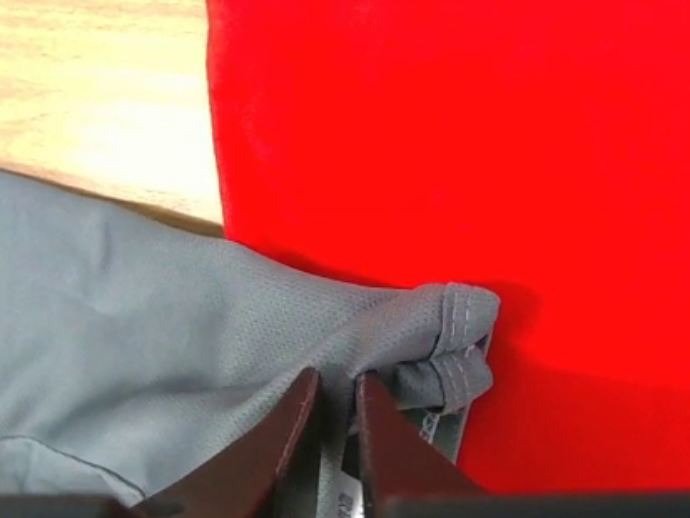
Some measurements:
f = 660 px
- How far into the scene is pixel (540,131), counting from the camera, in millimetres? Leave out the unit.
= 163
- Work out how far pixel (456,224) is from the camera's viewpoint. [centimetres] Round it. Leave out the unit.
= 17
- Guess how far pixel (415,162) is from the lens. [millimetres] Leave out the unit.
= 173
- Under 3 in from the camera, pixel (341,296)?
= No
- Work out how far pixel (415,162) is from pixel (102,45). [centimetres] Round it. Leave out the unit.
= 12
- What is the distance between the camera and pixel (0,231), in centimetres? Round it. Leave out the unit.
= 23
